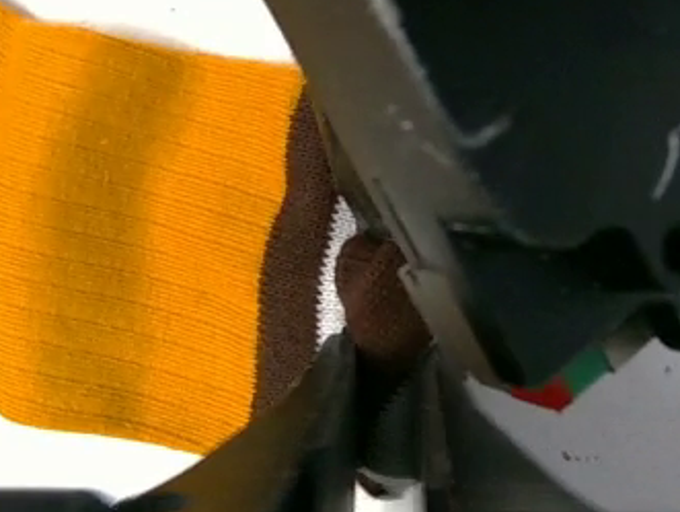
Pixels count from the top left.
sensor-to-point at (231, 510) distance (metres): 0.071
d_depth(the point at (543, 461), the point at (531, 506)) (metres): 0.116
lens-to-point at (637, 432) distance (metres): 0.144
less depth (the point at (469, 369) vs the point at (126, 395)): point at (469, 369)
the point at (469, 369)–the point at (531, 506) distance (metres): 0.021
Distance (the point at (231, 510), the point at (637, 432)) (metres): 0.098
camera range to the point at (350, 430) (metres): 0.097
